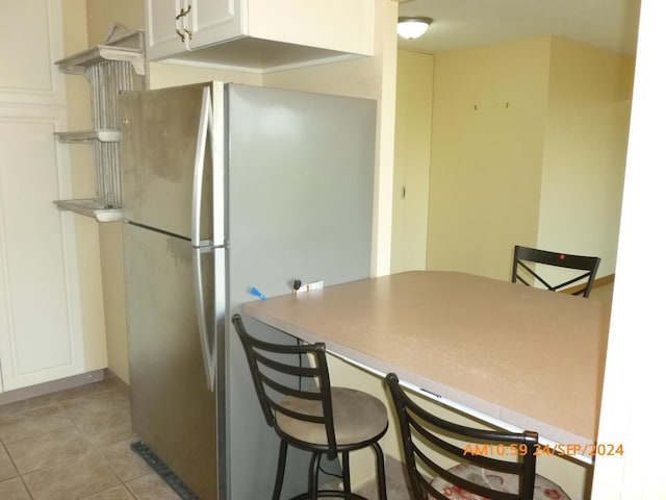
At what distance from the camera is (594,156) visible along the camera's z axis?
5.42 meters

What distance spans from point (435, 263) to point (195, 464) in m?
3.73

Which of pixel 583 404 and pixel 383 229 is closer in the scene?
pixel 583 404

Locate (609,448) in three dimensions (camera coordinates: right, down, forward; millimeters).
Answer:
(443, 318, 881)

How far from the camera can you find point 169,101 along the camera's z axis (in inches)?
78.1

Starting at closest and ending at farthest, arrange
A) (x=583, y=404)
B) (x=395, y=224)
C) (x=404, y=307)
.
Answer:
1. (x=583, y=404)
2. (x=404, y=307)
3. (x=395, y=224)

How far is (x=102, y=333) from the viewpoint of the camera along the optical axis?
3.38 m

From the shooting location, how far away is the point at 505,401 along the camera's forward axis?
1153 millimetres

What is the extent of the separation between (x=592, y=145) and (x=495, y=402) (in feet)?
16.1

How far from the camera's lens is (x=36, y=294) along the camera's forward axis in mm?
3098

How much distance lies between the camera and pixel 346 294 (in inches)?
80.0

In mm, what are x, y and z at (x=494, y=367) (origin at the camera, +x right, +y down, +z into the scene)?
(393, 284, 1335)

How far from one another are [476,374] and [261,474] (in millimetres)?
1117

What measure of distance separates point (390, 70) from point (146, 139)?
100 centimetres

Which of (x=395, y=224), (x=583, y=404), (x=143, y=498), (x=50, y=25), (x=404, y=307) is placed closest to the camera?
(x=583, y=404)

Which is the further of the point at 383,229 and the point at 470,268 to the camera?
the point at 470,268

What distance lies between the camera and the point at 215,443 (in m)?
1.98

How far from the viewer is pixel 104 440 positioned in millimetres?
2719

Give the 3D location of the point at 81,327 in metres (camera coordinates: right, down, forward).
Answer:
(-1.51, 0.47, 3.30)

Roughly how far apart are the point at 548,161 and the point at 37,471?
431 cm

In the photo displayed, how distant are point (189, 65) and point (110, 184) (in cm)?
87

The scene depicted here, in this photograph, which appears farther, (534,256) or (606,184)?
(606,184)

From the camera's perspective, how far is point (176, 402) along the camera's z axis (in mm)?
2223
